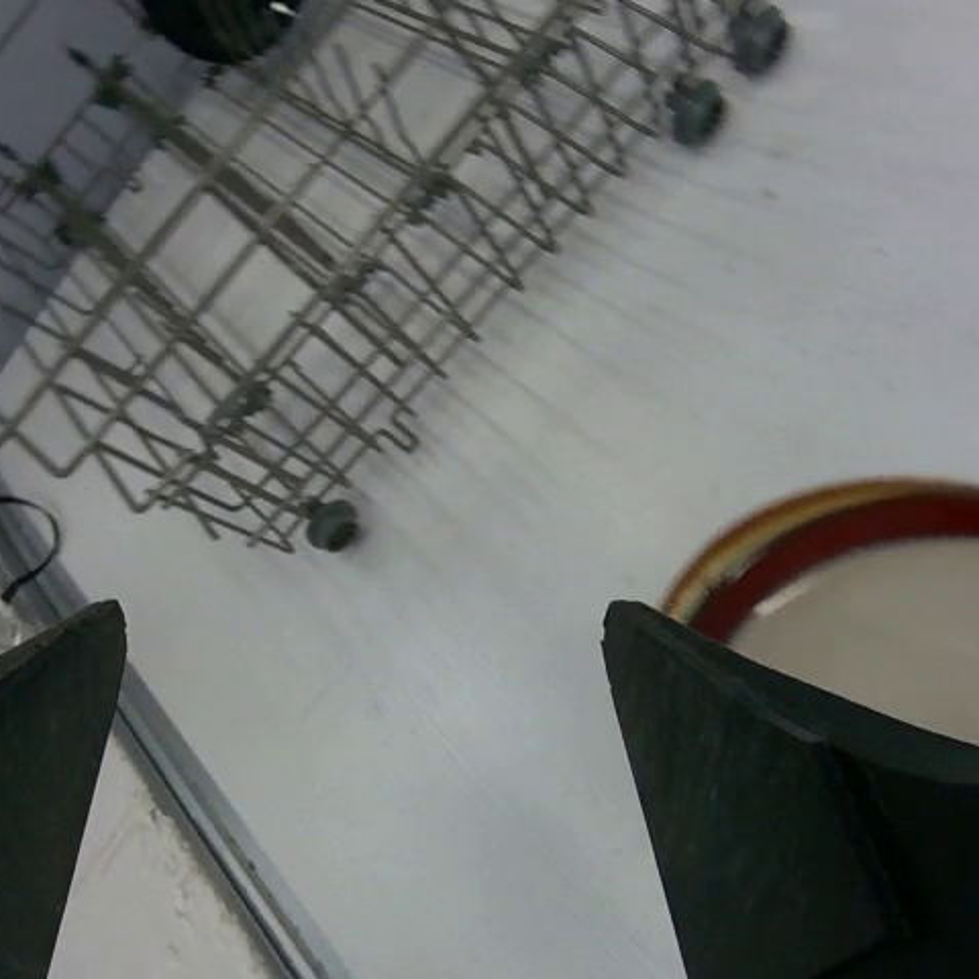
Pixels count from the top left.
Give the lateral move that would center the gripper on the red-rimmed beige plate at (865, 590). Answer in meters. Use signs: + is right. 0.205
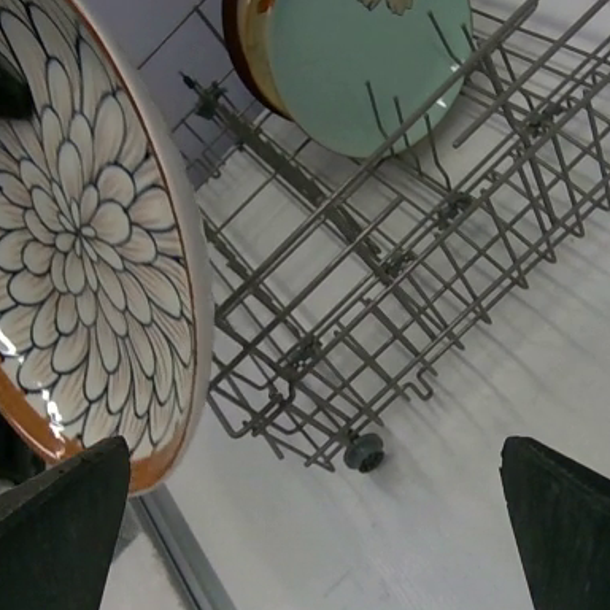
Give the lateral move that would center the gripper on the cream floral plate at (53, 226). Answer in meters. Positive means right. -0.112
